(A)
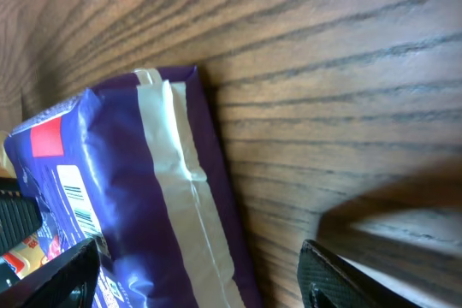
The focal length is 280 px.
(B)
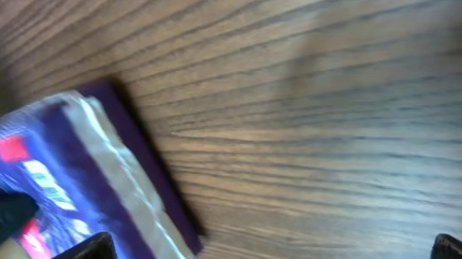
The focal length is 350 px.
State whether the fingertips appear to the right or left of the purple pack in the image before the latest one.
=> right
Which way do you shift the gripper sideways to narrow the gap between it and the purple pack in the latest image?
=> left
